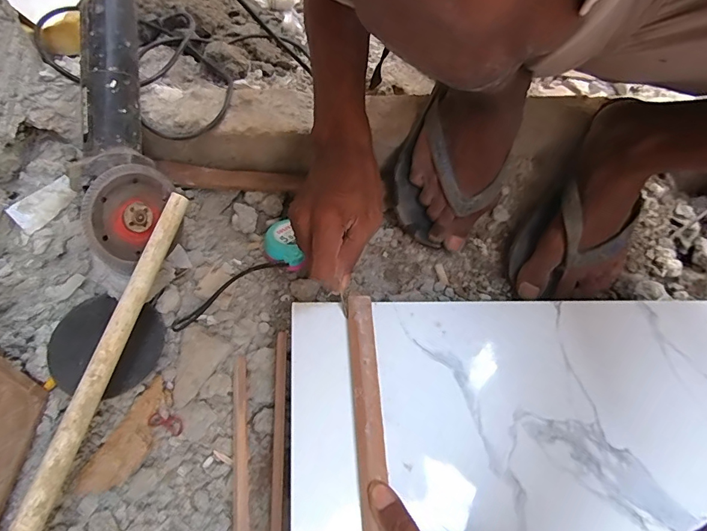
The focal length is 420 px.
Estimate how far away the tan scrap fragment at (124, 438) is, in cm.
38.2
